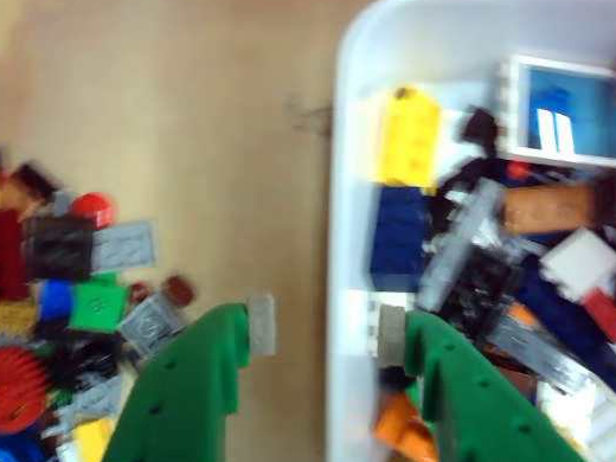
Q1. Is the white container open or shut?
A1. open, with no lid on

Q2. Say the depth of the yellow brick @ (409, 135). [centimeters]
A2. 20.9

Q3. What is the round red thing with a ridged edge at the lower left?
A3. It looks like a toy gear or wheel piece.

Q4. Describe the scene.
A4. Colourful toy building pieces are spread over a light brown surface on the left, and more fill a white container on the right. Two dark gripper fingers with grey tips reach in from the bottom. Much of the picture is blurry.

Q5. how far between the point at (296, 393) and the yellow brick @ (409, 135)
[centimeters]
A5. 15.0

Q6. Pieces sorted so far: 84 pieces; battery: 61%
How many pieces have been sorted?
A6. So far, 84 pieces have been sorted.

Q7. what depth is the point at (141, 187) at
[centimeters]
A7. 23.3

